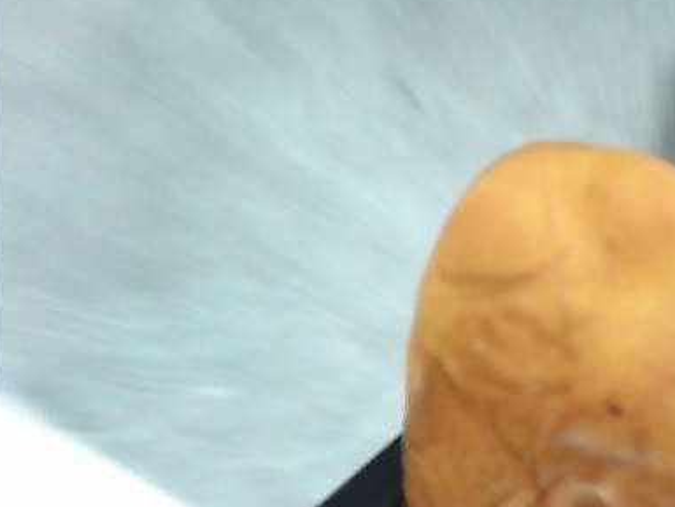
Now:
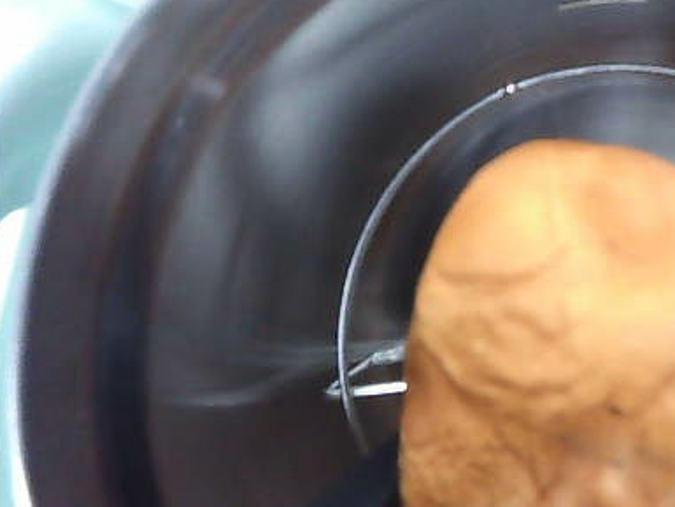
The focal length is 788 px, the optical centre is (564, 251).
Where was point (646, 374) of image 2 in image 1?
moved
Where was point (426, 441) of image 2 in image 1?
moved
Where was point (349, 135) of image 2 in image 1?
out of view
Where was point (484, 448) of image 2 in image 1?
moved
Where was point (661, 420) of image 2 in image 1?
moved
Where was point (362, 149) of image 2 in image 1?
out of view
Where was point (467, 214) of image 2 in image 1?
moved
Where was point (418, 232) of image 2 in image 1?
out of view
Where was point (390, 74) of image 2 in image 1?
out of view
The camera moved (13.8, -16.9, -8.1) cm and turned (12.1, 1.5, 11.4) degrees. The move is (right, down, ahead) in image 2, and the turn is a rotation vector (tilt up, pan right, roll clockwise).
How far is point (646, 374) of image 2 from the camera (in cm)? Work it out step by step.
In image 1: it moved, so can't triangulate
Depth ≈ 8.3 cm
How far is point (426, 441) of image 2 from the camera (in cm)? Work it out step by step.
In image 1: it moved, so can't triangulate
Depth ≈ 8.6 cm
